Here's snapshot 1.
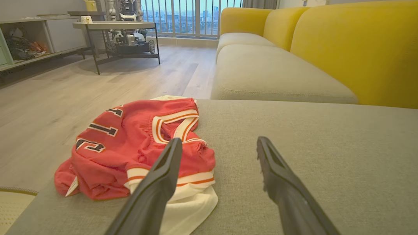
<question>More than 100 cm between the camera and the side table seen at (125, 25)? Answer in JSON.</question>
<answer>{"estimate": true}</answer>
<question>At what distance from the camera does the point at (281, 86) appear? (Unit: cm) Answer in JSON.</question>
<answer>{"estimate_cm": 72.1}</answer>
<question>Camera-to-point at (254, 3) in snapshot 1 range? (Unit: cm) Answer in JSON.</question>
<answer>{"estimate_cm": 341.3}</answer>
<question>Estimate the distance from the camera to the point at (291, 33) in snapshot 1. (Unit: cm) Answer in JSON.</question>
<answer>{"estimate_cm": 166.7}</answer>
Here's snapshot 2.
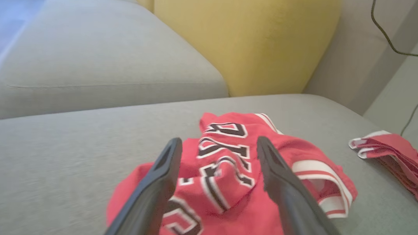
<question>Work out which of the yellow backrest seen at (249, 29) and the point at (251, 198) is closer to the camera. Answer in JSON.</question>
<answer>{"estimate": "point at (251, 198)"}</answer>
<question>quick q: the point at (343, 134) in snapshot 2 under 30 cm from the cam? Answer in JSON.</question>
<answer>{"estimate": false}</answer>
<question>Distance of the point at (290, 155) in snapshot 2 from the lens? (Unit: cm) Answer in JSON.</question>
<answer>{"estimate_cm": 16.7}</answer>
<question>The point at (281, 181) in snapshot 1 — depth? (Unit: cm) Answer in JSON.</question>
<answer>{"estimate_cm": 7.5}</answer>
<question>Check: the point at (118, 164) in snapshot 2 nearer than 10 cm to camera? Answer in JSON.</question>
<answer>{"estimate": false}</answer>
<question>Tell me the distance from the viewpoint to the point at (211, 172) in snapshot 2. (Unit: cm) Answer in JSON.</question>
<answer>{"estimate_cm": 13.5}</answer>
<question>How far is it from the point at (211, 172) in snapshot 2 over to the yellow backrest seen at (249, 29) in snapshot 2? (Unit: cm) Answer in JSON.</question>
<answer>{"estimate_cm": 53.2}</answer>
